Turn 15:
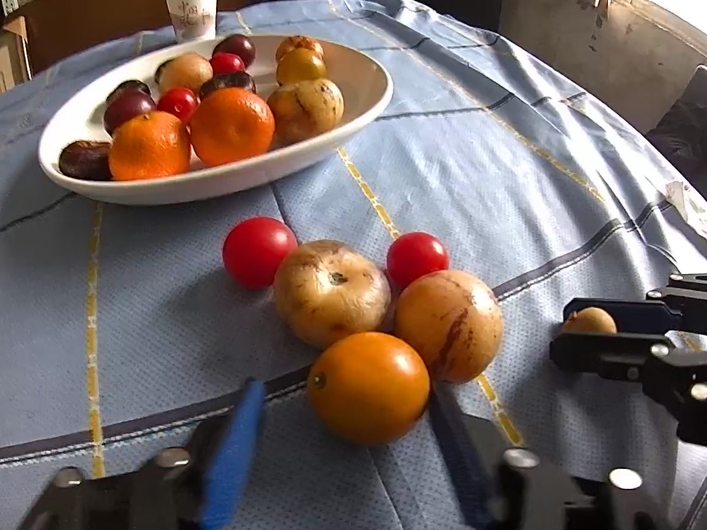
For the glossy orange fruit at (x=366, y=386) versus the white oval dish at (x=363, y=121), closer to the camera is the glossy orange fruit.
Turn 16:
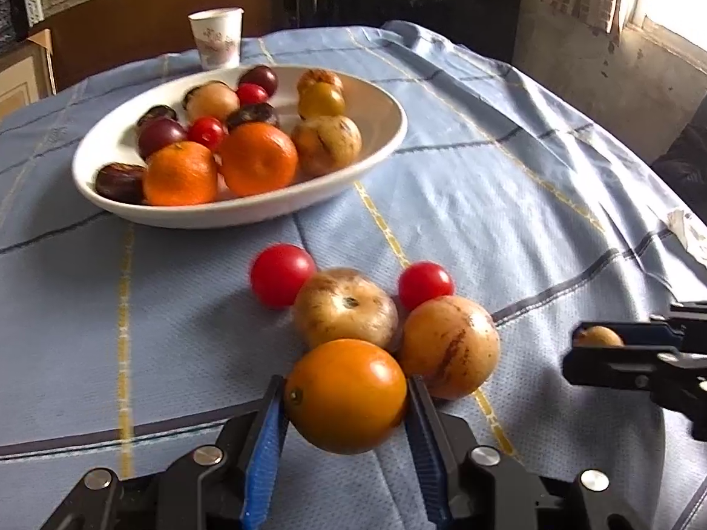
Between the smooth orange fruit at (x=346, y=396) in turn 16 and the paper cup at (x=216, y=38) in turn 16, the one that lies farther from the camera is the paper cup.
